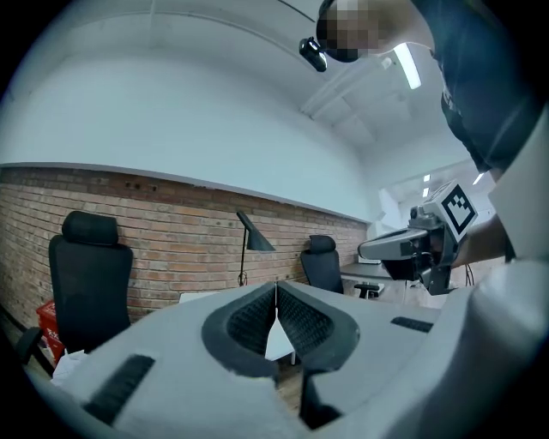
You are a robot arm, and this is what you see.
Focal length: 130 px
<question>Determine the additional camera distance of the point at (323, 223) over the point at (315, 191). A rough figure will do.</question>
<answer>~0.2m</answer>
<question>Determine the additional camera distance of the point at (377, 159) over the point at (314, 267). A rough figure will do.</question>
<answer>~1.0m</answer>
<question>Using depth, how far is the point at (285, 237) from the point at (377, 159)? A rough figure will do.</question>
<answer>~2.7m</answer>
<question>How much distance separates the camera from the point at (346, 128)? A rough figure will do.</question>
<answer>~1.9m</answer>
<question>What depth would a depth sensor at the camera report for the point at (285, 237)? A rough figure will do.</question>
<answer>~1.1m</answer>
